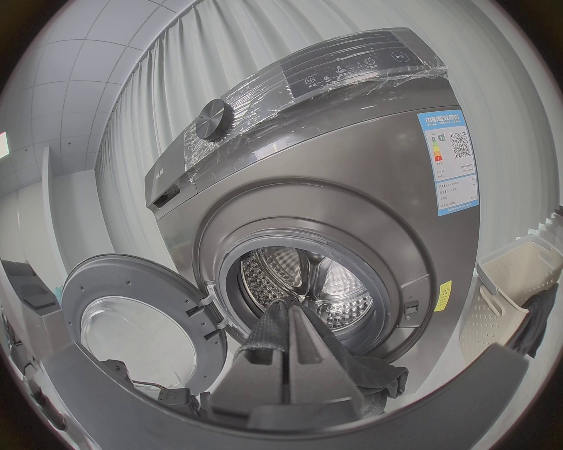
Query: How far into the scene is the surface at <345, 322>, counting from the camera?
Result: Roughly 334 mm.
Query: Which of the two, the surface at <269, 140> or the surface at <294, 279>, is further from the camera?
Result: The farther one is the surface at <294, 279>.
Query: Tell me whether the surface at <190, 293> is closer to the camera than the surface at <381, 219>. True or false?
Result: False.
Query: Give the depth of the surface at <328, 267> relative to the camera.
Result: Maybe 520 mm.
